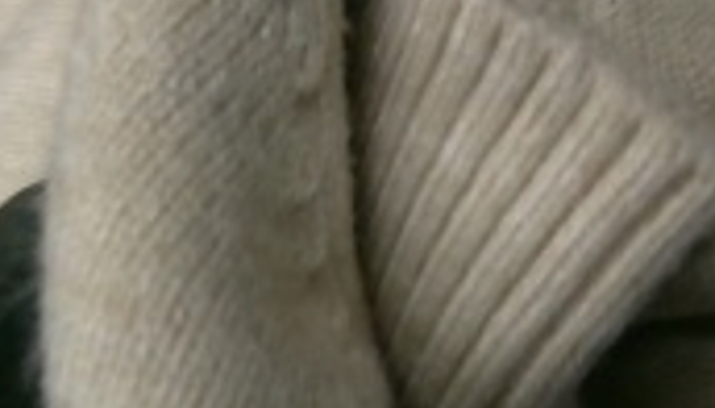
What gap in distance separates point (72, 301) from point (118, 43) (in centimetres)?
1.5

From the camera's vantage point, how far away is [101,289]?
5.2 cm

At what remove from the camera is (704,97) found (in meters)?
0.064

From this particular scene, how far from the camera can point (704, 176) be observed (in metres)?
0.050

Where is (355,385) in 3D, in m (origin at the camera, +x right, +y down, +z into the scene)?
(0.000, 0.010, 0.050)

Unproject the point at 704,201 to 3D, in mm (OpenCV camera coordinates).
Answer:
(20, 0, 50)

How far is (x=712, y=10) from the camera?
69 mm

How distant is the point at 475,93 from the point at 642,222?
0.038 feet

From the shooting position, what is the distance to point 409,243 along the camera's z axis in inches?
2.03

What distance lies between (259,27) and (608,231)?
0.94 inches

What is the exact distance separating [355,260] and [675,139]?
0.064 ft

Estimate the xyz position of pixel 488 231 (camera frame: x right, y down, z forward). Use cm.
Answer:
(0.7, 0.1, 5.0)

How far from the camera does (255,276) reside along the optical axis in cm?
5.2

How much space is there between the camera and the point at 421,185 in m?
0.051

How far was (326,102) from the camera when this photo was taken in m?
0.052

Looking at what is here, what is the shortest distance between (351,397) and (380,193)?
0.038 feet

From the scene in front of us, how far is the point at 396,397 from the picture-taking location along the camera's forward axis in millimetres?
53
